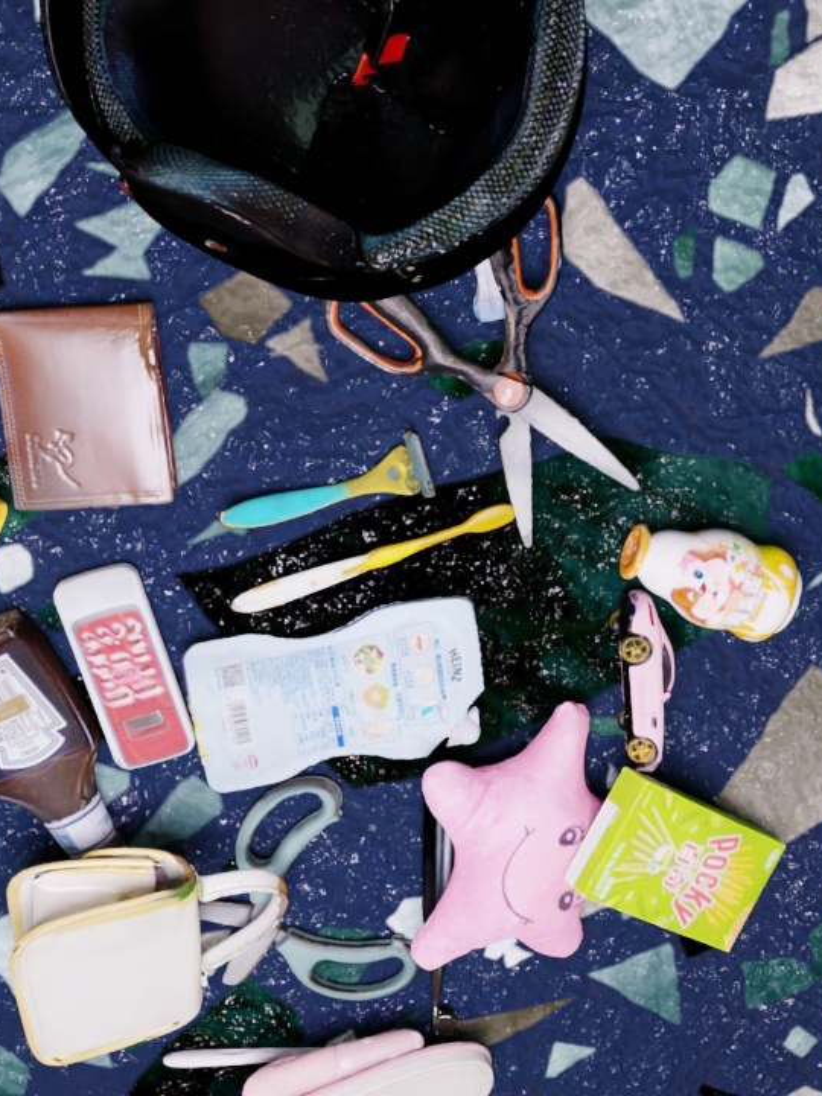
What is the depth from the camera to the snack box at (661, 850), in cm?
92.3
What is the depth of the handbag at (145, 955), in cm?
91.2
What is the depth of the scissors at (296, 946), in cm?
96.0
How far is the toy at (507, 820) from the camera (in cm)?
92.3
